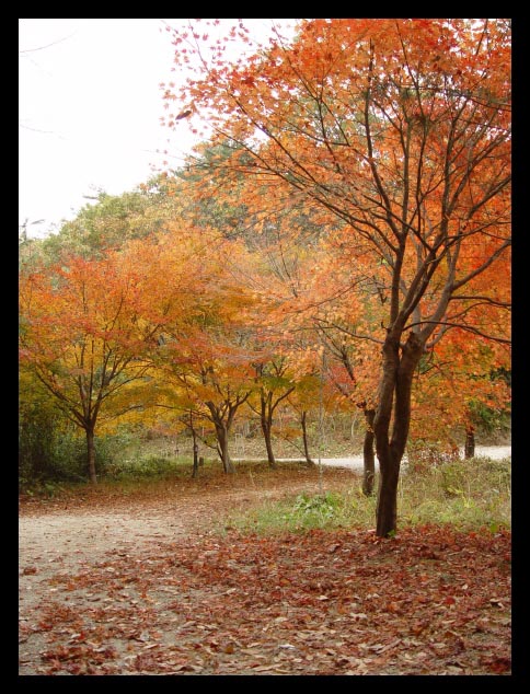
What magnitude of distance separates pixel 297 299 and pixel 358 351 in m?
3.01

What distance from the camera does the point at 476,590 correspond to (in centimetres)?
532

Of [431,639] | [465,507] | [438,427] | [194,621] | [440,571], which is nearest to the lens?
[431,639]

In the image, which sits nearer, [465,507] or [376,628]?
[376,628]

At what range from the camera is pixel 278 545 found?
8.21 m

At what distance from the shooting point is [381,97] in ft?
21.5

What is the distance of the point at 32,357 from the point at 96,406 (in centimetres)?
240

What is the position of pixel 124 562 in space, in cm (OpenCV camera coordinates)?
(-172, 264, 775)

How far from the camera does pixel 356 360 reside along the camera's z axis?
42.4 ft

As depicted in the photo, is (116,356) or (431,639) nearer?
(431,639)

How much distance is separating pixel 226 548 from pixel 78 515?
5784 millimetres

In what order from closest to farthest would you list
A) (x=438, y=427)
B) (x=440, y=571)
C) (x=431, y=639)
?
(x=431, y=639), (x=440, y=571), (x=438, y=427)

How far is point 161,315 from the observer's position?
16.1 metres

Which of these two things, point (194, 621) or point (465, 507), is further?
point (465, 507)

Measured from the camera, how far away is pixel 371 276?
32.0ft

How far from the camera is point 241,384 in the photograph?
17.6 meters

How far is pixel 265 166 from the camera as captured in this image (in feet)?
22.4

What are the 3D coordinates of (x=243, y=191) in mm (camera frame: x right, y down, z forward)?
(-246, -1800, 7297)

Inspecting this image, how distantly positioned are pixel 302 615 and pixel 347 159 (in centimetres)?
463

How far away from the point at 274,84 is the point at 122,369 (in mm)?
11637

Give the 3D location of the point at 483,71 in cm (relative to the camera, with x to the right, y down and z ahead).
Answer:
(212, -267, 614)

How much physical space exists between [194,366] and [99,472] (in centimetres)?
465

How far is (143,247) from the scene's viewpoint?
1584 cm
